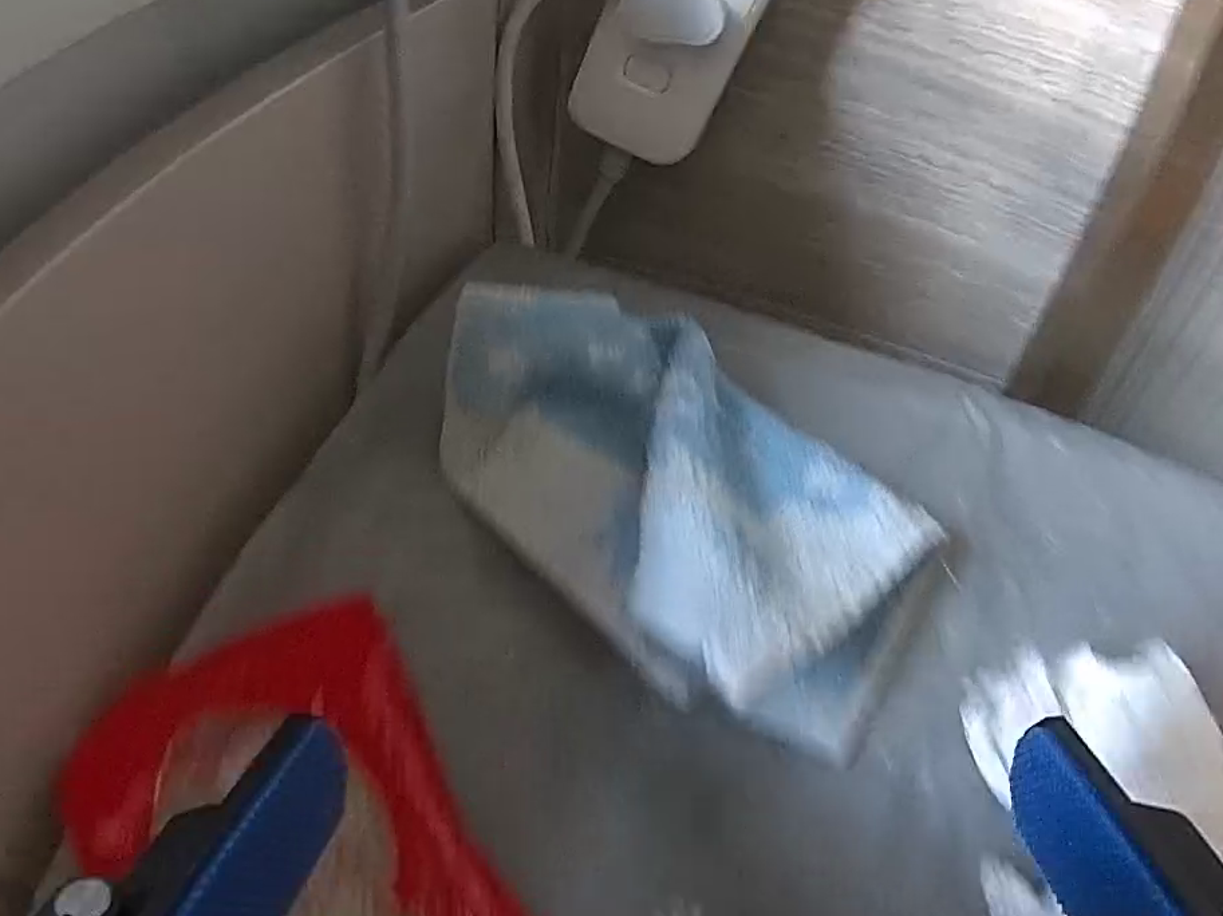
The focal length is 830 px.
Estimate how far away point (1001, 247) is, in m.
0.318
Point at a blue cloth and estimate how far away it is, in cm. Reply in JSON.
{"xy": [754, 573], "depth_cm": 17.6}
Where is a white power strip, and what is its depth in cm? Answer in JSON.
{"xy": [642, 97], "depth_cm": 28.5}
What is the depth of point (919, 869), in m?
0.172
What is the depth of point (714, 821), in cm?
17.5
